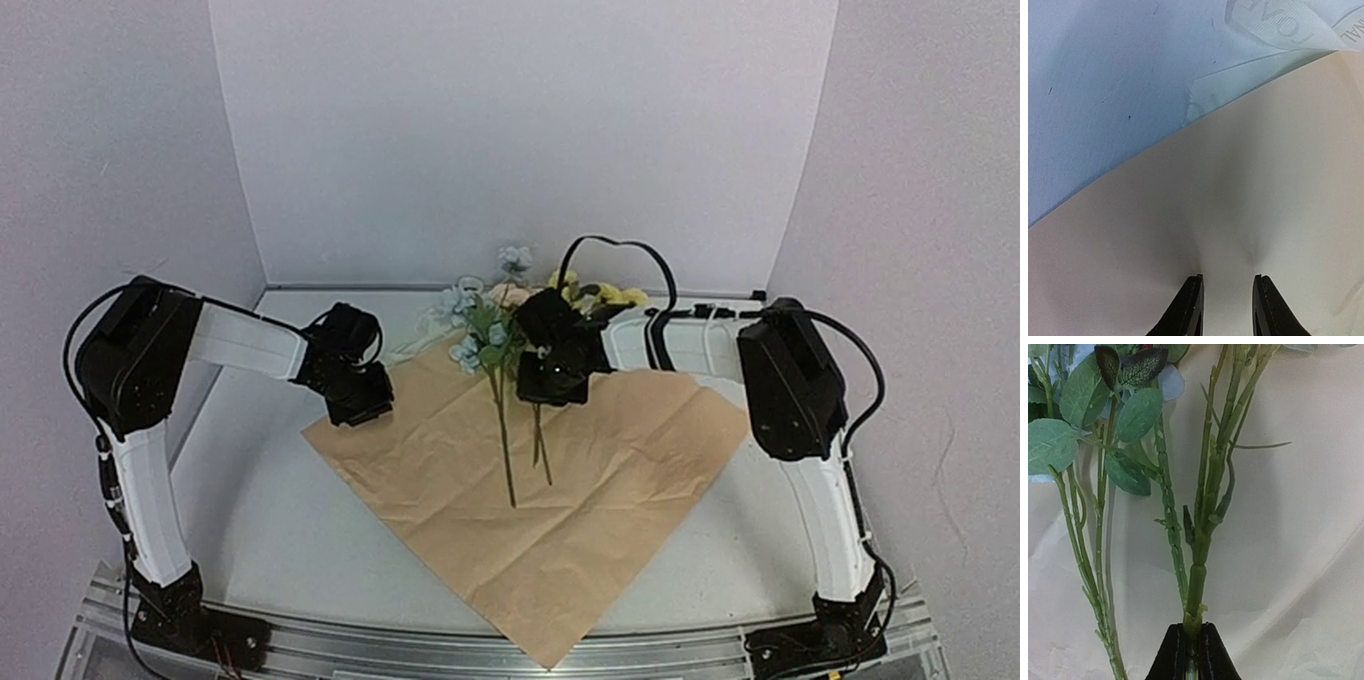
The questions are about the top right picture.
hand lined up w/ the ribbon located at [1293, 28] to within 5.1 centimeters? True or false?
False

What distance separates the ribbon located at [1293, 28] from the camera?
About 10.2 centimeters

